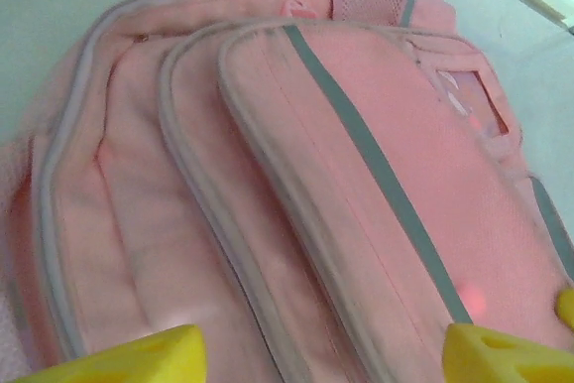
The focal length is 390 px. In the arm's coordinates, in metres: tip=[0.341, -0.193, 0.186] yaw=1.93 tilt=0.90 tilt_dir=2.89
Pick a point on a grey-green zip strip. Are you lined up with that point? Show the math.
Grey-green zip strip: at (358, 130)
Where the gripper would land if lowered vertically: (154, 318)
Offset right in the picture ~ 0.057 m
Offset up in the picture ~ 0.089 m
Picture right, in the arm's axes = (cos(yaw), sin(yaw)) = (cos(1.93), sin(1.93)) = (-0.352, 0.936)
Picture up, in the arm's axes = (-sin(yaw), cos(yaw)) = (-0.936, -0.352)
Move = offset right * picture right + offset up * picture up = 0.057 * (-0.352, 0.936) + 0.089 * (-0.936, -0.352) = (-0.103, 0.022) m
Goal = tip + move = (0.341, -0.193) + (-0.103, 0.022) = (0.238, -0.171) m
Distance to move = sqrt((-0.103)**2 + 0.022**2) = 0.105 m
Lined up (within 0.02 m)? 0.105 >= 0.02, so no
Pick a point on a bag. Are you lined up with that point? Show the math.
Bag: at (281, 166)
Where the gripper would land if lowered vertically: (154, 318)
Offset right in the picture ~ 0.012 m
Offset up in the picture ~ 0.061 m
Picture right, in the arm's axes = (cos(yaw), sin(yaw)) = (cos(1.93), sin(1.93)) = (-0.352, 0.936)
Picture up, in the arm's axes = (-sin(yaw), cos(yaw)) = (-0.936, -0.352)
Move = offset right * picture right + offset up * picture up = 0.012 * (-0.352, 0.936) + 0.061 * (-0.936, -0.352) = (-0.061, -0.010) m
Goal = tip + move = (0.341, -0.193) + (-0.061, -0.010) = (0.280, -0.203) m
Distance to move = sqrt((-0.061)**2 + (-0.010)**2) = 0.062 m
Lined up (within 0.02 m)? 0.062 >= 0.02, so no
